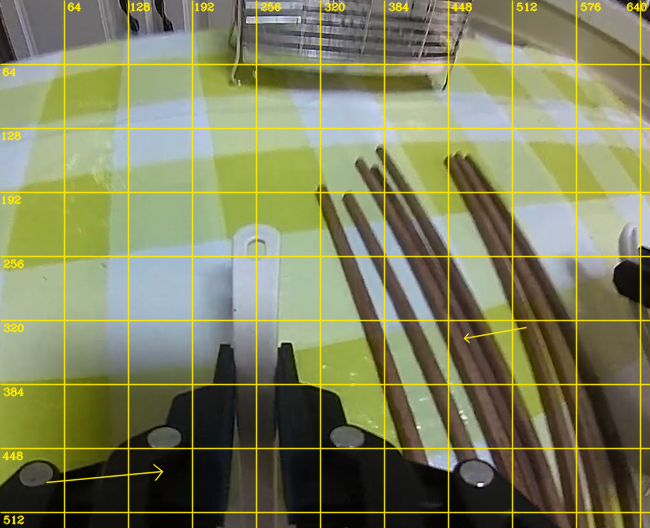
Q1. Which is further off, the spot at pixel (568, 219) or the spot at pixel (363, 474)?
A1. The spot at pixel (568, 219)

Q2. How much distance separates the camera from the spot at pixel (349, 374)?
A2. Roughly 6.5 inches

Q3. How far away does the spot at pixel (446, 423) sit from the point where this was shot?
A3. Roughly 6.2 inches

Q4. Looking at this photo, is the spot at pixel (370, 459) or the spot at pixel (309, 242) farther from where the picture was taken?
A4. The spot at pixel (309, 242)

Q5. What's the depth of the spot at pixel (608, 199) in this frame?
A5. Roughly 10.5 inches

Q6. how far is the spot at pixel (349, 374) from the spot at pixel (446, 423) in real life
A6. Roughly 1.8 inches

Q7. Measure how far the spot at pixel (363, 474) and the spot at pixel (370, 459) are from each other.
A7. Roughly 0.2 inches

